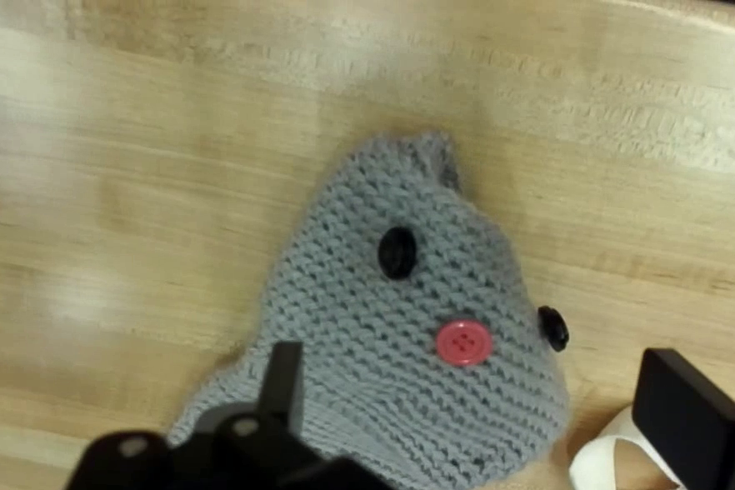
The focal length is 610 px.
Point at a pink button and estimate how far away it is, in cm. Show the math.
Location: (465, 342)
Edge pixels: (436, 342), (492, 342)
Size in pixels = 492 - 436 = 56 px
True size ≈ 1.9 cm
Distance from the camera = focal length · true size / size in pixels = 610 · 1.9 / 56 = 20.7 cm
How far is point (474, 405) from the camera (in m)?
0.23
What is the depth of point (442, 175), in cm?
22.5
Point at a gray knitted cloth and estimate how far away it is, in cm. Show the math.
Location: (439, 423)
Edge pixels: (275, 268), (552, 441)
Size in pixels = √((552 - 275)² + (441 - 268)²) = 327 px
True size ≈ 13.2 cm
Distance from the camera = focal length · true size / size in pixels = 610 · 13.2 / 327 = 24.6 cm
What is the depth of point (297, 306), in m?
0.24
